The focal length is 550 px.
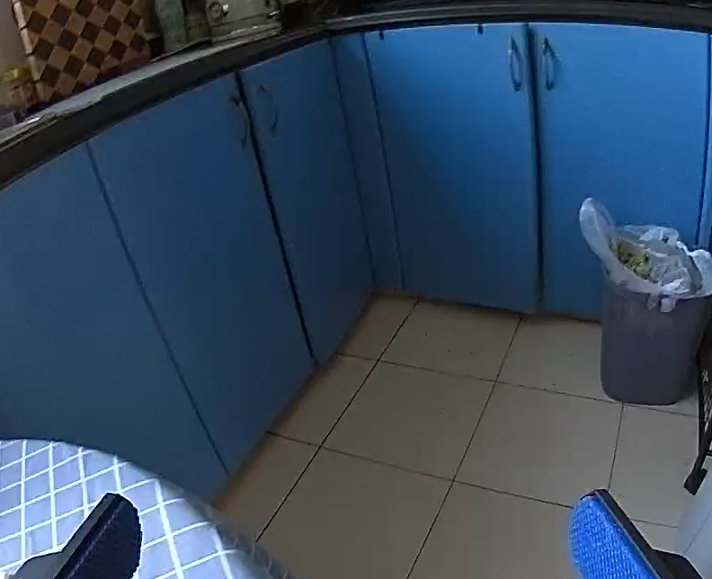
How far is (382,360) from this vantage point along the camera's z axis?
1.365 metres

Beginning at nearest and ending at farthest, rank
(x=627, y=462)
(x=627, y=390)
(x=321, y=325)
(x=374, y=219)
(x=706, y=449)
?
(x=706, y=449) < (x=627, y=462) < (x=627, y=390) < (x=321, y=325) < (x=374, y=219)

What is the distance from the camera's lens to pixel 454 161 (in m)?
1.257

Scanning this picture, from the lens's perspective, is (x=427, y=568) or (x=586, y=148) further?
(x=586, y=148)

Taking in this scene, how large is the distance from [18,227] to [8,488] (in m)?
0.401

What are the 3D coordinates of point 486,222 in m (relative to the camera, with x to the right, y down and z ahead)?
(0.312, -0.164, 1.303)

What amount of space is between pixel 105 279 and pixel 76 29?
66.6cm

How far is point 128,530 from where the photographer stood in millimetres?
96

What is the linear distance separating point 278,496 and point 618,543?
3.460 ft

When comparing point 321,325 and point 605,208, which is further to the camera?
point 321,325

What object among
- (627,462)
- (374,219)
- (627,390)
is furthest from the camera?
(374,219)

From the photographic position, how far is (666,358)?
1.002m

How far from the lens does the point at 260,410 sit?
3.758 feet

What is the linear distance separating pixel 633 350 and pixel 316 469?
27.65 inches

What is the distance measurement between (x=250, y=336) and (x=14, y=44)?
2.914ft

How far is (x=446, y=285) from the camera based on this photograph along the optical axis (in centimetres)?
146.1

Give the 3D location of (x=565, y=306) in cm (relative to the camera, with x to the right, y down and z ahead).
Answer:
(52.4, 3.3, 132.9)

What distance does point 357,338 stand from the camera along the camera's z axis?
1.462 m

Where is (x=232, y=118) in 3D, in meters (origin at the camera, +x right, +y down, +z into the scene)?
(-0.224, -0.318, 0.971)

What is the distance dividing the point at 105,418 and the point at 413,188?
35.14 inches

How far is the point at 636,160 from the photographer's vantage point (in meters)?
1.060

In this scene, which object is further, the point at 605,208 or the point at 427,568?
the point at 605,208

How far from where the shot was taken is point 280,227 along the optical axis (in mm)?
1138
